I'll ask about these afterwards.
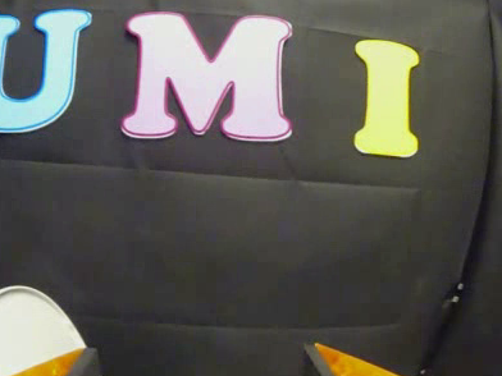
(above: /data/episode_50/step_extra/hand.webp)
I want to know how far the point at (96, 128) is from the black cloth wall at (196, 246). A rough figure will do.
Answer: 38 cm
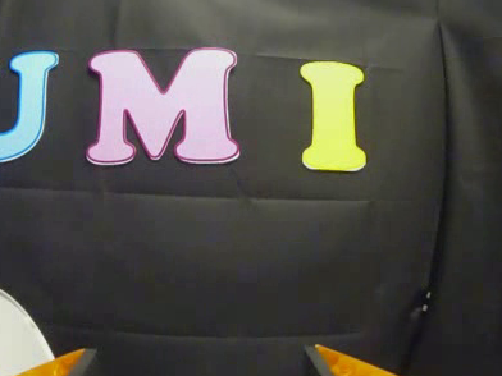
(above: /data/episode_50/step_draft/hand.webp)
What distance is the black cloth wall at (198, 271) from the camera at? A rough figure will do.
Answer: 98 cm
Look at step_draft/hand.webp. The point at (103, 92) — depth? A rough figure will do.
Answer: 94 cm
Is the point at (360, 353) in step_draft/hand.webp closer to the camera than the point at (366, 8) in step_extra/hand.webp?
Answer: no
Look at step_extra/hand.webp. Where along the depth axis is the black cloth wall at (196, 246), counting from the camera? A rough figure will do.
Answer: 91 cm
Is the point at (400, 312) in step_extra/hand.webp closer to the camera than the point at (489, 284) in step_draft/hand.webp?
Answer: no
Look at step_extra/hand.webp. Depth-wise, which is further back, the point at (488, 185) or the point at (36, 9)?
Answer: the point at (488, 185)
